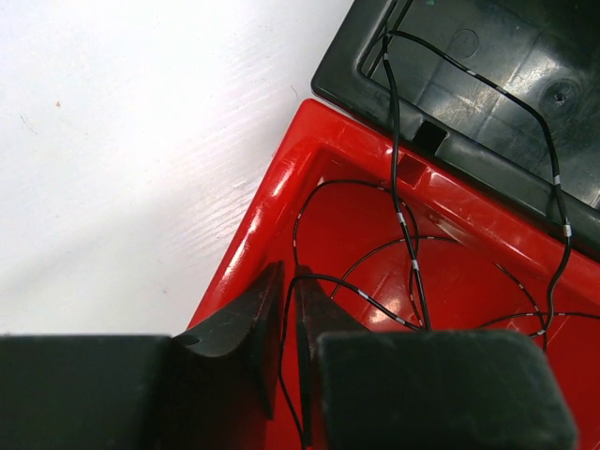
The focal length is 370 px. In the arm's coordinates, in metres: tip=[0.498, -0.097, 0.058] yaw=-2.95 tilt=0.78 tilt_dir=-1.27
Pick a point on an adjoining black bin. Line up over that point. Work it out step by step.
Adjoining black bin: at (536, 47)
Where the gripper would land: (288, 270)
Gap right in the image ≈ 0.103 m
Gap up in the image ≈ 0.091 m
Image right, in the arm's axes = (cos(yaw), sin(yaw)) = (cos(-2.95), sin(-2.95)) = (-0.982, -0.190)
Image up, in the arm's axes = (-sin(yaw), cos(yaw)) = (0.190, -0.982)
Move = gap right × image right + gap up × image up = 0.103 × (-0.982, -0.190) + 0.091 × (0.190, -0.982) = (-0.084, -0.109) m
New position = tip + move = (0.498, -0.097) + (-0.084, -0.109) = (0.414, -0.206) m
Distance to move = √((-0.084)² + (-0.109)²) = 0.138 m
Already lined up (within 0.02 m)? 0.138 ≥ 0.02, so no
